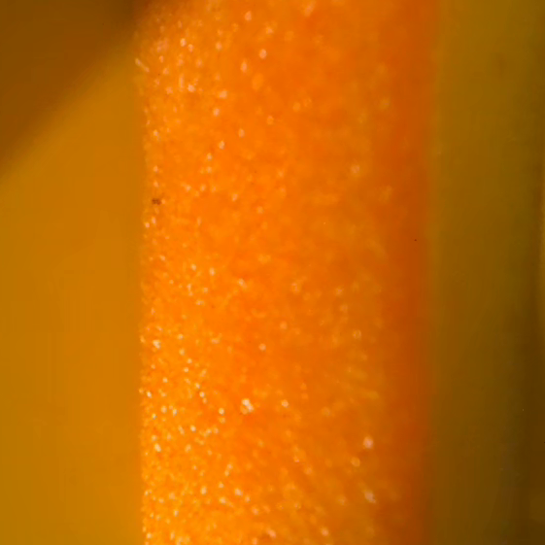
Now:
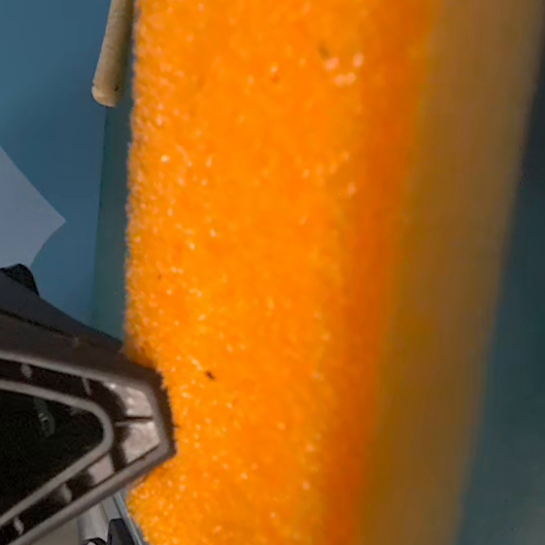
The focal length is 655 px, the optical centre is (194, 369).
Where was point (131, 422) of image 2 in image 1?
out of view
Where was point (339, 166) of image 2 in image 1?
moved
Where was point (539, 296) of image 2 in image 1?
out of view
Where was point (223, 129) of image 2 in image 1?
moved
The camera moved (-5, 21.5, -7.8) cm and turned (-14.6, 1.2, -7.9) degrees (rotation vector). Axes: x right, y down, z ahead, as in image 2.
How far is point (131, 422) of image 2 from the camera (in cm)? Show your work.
In image 1: out of view, so can't triangulate
Depth ≈ 11.8 cm
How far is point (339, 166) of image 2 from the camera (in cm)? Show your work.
In image 1: it moved, so can't triangulate
Depth ≈ 7.0 cm
